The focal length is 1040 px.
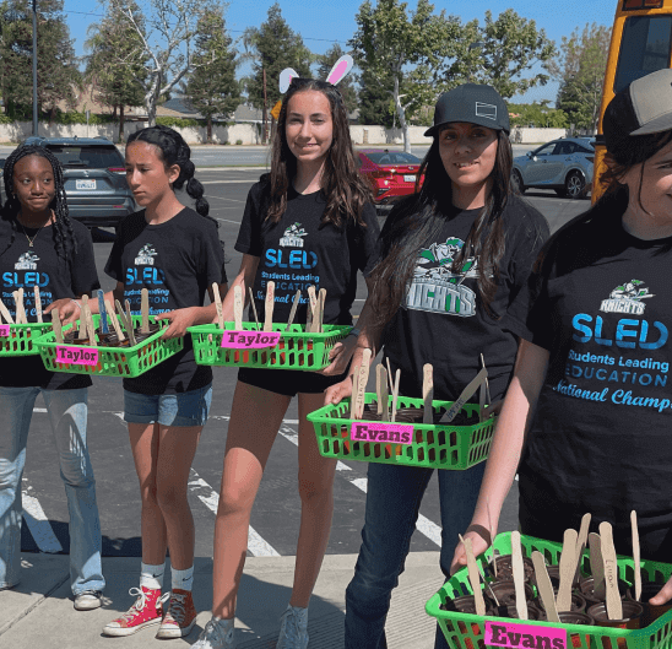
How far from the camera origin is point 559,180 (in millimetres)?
12116

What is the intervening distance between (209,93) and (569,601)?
800 cm

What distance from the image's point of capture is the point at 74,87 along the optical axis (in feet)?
41.9

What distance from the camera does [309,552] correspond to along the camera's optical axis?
3.78 meters

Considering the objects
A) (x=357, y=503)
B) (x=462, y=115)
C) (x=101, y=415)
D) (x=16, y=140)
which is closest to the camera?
(x=462, y=115)

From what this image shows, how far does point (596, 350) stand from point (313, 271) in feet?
4.41

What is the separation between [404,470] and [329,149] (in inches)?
43.7

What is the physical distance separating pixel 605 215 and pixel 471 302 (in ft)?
2.08

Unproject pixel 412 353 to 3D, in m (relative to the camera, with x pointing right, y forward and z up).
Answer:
(0.23, 3.17, -0.09)

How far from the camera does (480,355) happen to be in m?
3.12

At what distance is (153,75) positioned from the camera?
506 cm

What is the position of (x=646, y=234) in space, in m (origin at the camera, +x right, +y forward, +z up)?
(0.70, 2.44, 0.20)

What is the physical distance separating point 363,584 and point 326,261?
3.55 ft

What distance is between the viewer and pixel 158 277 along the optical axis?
3.89m

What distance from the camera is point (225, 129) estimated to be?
16.4 meters

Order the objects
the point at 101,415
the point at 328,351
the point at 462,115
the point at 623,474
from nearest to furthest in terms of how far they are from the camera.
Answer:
the point at 623,474 < the point at 462,115 < the point at 328,351 < the point at 101,415

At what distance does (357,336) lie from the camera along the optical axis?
330cm

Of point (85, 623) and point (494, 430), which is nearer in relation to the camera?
point (494, 430)

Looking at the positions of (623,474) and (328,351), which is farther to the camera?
(328,351)

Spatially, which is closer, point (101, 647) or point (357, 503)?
point (101, 647)

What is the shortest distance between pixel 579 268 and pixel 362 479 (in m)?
3.73

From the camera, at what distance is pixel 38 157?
4.10 m

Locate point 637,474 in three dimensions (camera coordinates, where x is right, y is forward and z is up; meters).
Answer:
(0.69, 2.46, -0.34)
